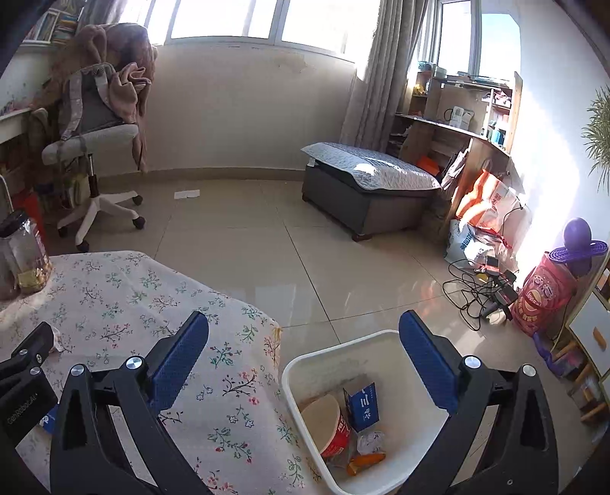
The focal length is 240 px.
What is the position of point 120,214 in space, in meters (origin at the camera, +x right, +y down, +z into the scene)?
(-0.886, -0.163, 0.866)

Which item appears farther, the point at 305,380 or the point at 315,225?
the point at 315,225

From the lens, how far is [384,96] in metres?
1.33

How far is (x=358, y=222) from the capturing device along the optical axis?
1.09 m

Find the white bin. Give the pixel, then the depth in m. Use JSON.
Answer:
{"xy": [305, 366], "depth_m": 0.293}

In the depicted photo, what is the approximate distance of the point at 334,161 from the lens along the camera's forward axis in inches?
43.75

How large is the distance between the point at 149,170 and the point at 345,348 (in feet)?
5.88

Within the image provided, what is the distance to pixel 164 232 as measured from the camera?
93.9 cm

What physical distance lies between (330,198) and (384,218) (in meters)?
0.31

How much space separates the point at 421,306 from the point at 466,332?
21.9cm

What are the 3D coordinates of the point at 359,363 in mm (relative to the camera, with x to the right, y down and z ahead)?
(95, 202, 370)

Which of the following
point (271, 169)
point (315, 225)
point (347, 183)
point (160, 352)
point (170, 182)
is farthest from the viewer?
point (271, 169)

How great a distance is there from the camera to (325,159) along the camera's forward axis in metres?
1.18

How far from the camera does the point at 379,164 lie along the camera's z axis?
39.00 inches

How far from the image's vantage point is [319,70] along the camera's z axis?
135.9 cm

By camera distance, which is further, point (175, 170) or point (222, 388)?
point (175, 170)

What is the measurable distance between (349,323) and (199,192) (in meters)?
1.21

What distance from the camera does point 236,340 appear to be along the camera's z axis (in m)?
0.29
